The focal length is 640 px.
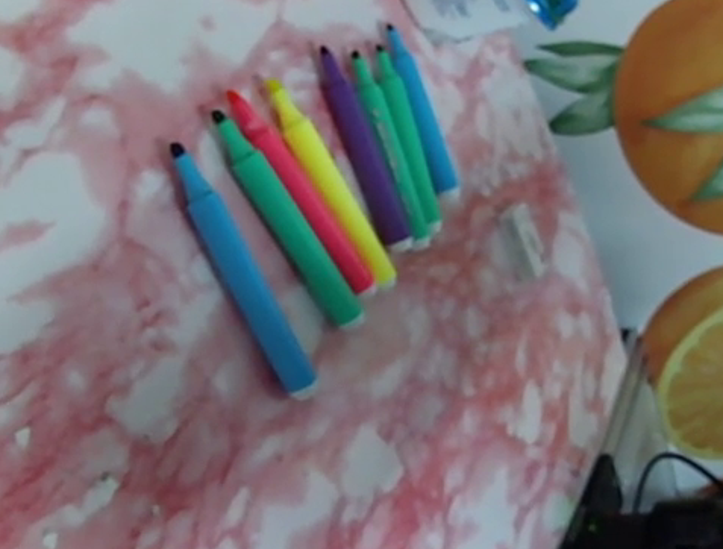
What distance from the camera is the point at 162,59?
0.266m

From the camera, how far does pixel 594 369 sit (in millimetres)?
585

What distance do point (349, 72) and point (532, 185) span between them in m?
0.239

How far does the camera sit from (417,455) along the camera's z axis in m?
0.352

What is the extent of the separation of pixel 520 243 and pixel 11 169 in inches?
14.62

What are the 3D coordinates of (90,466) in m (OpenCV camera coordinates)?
(-0.097, 0.068, 0.208)

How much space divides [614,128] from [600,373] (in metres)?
0.258

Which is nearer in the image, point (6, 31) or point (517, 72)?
point (6, 31)

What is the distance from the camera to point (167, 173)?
259 millimetres

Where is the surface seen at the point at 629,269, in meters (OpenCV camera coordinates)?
(0.308, -0.008, 0.696)

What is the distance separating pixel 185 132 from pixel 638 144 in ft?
1.708

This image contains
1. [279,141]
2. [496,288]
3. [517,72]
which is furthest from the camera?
[517,72]

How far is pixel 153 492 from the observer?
225mm

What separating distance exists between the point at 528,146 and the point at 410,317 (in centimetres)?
26.2

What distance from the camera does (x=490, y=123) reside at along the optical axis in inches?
19.94

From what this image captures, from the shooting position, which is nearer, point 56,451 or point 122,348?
point 56,451

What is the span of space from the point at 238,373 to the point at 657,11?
1.785ft

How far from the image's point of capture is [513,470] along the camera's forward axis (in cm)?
43.3

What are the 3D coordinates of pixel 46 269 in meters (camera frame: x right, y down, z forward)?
(-0.112, -0.003, 0.210)

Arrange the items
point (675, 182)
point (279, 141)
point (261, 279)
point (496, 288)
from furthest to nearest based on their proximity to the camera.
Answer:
point (675, 182) > point (496, 288) > point (279, 141) > point (261, 279)

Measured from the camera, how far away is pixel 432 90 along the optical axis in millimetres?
445

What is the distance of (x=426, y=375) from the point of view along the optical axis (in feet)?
1.224

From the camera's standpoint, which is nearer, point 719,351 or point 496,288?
point 496,288
